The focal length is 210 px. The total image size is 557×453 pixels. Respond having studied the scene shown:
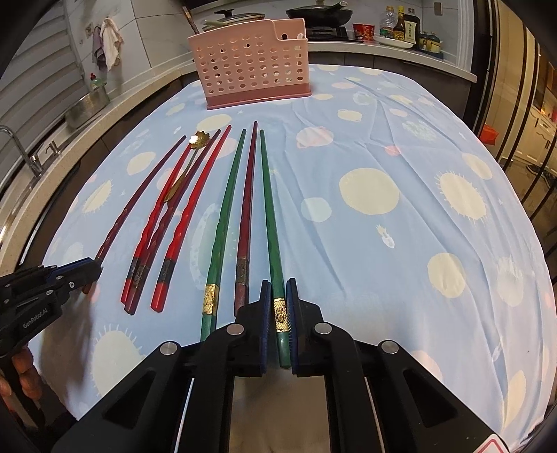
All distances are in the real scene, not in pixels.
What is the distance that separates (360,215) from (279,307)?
0.291ft

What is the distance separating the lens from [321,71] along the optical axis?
0.396 metres

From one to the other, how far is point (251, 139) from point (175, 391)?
0.792ft

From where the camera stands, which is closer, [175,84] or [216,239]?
[216,239]

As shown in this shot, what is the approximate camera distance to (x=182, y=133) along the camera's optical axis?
274mm

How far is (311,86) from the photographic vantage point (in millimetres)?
333

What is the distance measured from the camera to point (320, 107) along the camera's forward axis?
268 mm

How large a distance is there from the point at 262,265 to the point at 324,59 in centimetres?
84.9

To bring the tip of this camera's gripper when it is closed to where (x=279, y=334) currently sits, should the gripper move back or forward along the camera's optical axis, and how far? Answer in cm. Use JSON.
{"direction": "back", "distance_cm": 2.4}

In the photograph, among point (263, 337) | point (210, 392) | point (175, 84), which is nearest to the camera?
point (210, 392)

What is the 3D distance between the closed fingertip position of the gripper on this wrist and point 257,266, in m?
0.024

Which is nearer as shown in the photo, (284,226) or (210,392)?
(210,392)

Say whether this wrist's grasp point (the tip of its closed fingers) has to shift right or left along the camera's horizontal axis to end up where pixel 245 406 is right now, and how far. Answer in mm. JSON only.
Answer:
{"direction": "left", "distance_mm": 19}

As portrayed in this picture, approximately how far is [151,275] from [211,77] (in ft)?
1.034

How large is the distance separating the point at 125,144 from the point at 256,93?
266 millimetres

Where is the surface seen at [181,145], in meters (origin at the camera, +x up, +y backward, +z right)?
(0.119, -0.251, -0.132)

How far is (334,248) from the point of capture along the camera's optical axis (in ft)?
0.454

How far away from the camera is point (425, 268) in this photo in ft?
0.394

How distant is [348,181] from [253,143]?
0.376 ft

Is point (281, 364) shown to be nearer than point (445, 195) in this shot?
Yes

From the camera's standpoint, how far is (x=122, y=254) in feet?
0.517

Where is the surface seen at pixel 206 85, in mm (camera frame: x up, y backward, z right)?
(250, -285, -123)

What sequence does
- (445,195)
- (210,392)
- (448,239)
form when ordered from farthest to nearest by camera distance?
(445,195), (448,239), (210,392)

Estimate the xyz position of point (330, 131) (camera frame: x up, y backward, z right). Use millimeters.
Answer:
(118, -223, 58)

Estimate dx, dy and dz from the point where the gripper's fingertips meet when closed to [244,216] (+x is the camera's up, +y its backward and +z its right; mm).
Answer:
(50, -32, -27)

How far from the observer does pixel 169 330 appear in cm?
11.7

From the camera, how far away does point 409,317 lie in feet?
0.341
